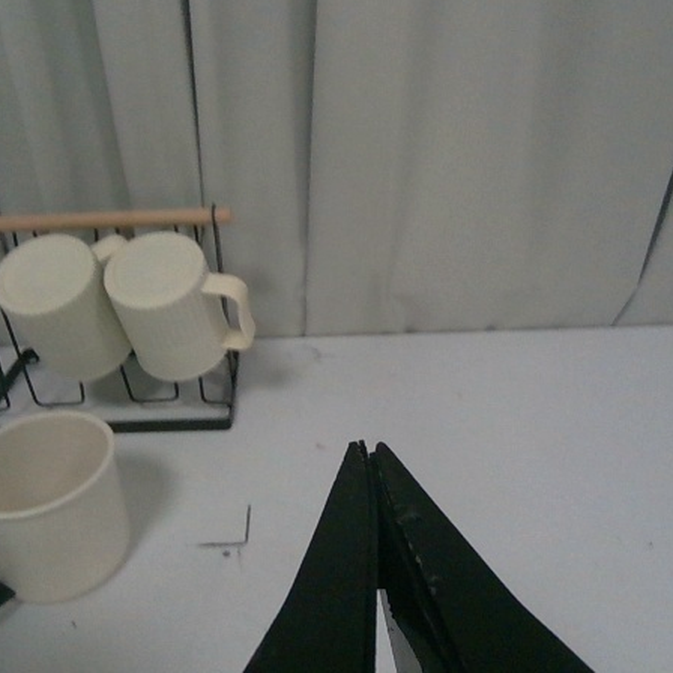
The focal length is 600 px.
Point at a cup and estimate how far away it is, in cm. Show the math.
Position in the image: (35, 485)
Edges: (2, 429), (40, 603)
Apparent size = sqrt((40 - 2)^2 + (603 - 429)^2) = 178 px
Real size: about 11.1 cm
Distance from the camera = focal length * real size / apparent size = 600 * 11.1 / 178 = 37.4 cm
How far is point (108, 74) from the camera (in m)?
0.472
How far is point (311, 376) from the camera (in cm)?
58.4
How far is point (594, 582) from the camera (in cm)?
38.1
